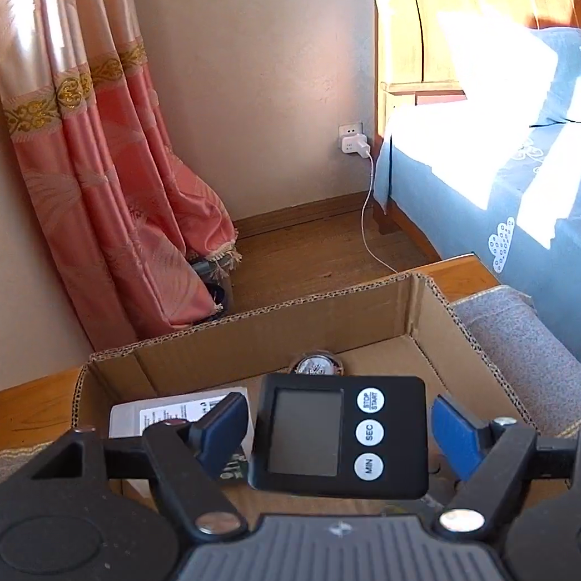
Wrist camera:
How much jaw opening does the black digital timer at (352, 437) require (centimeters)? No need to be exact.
Around 6 cm.
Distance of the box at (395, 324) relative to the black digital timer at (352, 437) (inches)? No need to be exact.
Around 8 in.
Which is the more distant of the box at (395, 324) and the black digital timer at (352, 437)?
The box.
